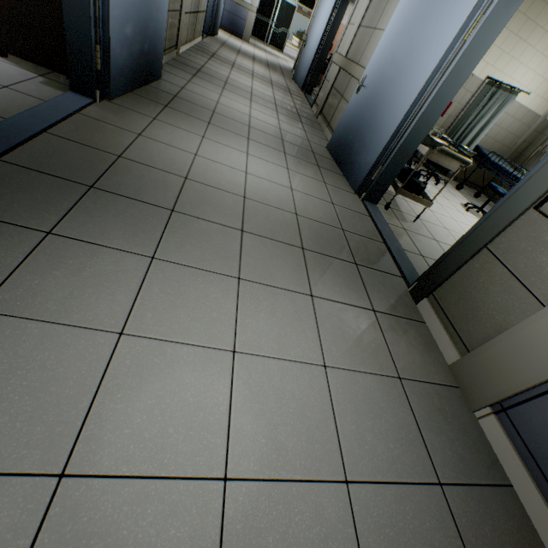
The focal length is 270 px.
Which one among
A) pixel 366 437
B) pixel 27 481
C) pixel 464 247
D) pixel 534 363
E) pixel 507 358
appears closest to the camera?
pixel 27 481

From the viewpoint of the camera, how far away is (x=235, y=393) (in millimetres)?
1186

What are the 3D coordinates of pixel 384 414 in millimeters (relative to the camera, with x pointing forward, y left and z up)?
(1394, -560, -716)

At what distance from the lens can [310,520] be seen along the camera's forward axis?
98 cm

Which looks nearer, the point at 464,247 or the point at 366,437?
the point at 366,437

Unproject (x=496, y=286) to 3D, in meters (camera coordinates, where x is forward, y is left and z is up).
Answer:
(1.71, -1.39, -0.08)

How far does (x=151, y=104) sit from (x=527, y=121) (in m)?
7.91

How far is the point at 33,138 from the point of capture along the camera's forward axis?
187 centimetres

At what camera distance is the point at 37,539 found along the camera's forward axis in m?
0.72

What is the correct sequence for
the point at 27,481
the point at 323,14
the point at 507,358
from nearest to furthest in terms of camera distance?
the point at 27,481
the point at 507,358
the point at 323,14

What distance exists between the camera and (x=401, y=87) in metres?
2.99

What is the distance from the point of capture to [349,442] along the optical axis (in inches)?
48.3

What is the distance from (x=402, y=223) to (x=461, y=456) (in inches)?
104

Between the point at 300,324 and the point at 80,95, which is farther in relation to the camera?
the point at 80,95

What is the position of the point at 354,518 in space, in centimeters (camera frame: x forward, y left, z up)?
(103, -30, -92)

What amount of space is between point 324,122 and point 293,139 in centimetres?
175

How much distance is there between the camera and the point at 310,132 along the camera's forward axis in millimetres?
4918

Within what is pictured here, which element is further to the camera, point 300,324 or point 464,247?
point 464,247

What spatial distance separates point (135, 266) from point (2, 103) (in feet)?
6.07

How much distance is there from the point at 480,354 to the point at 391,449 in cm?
87

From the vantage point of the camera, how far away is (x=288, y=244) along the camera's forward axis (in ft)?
7.03

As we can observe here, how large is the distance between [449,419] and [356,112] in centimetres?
375

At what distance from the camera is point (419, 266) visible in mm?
2760
